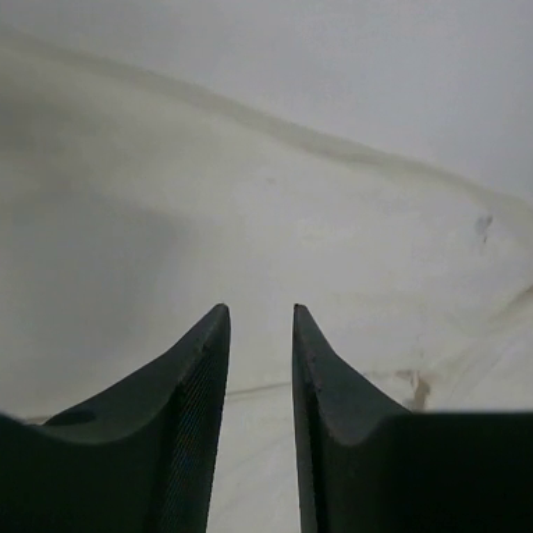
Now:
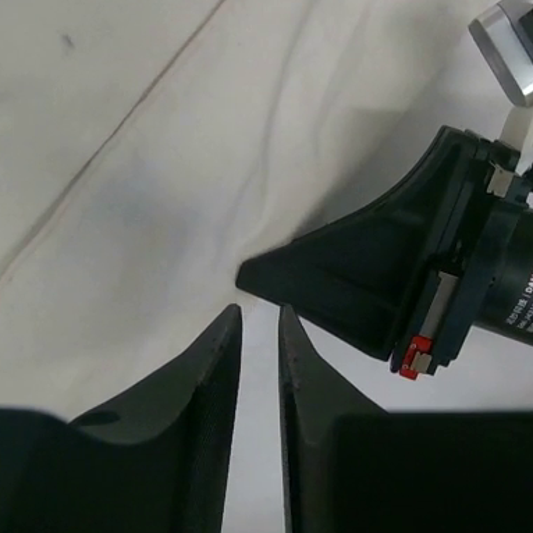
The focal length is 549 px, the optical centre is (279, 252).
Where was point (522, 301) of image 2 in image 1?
moved
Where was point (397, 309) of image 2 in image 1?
moved
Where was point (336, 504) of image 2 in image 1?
on the gripper
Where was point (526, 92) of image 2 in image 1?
moved
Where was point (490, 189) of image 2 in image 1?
moved
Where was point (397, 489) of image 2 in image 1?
on the gripper
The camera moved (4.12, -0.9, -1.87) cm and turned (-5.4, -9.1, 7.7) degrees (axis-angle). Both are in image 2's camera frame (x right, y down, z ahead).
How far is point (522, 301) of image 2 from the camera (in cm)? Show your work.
Same point in image 1: it moved, so can't triangulate
Depth by eye: about 21.5 cm
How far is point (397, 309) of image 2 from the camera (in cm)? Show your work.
Same point in image 1: it moved, so can't triangulate
Depth by eye: about 23.7 cm
